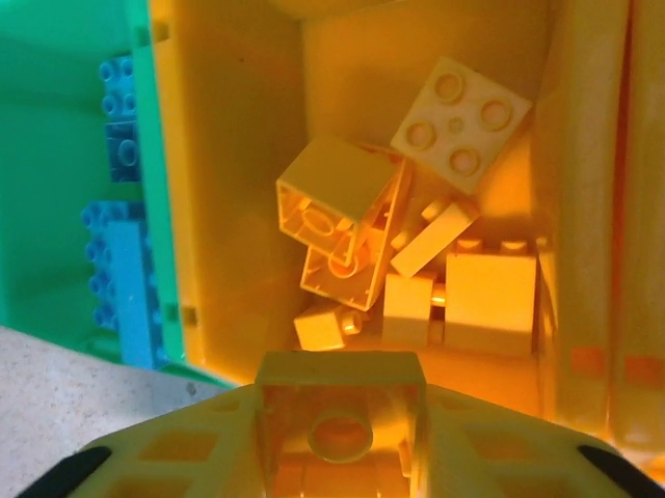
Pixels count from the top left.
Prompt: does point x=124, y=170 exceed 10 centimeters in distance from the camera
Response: yes

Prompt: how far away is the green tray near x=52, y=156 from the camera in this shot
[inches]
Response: Close to 8.4 inches.

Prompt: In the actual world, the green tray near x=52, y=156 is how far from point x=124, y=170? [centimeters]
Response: Straight line: 4.1 centimeters.

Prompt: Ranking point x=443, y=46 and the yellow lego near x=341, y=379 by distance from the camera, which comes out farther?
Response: Point x=443, y=46, I'd say.

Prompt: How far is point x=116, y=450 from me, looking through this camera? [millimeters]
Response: Roughly 62 millimeters.

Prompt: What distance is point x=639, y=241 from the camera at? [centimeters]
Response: I'd say 7.8 centimeters.

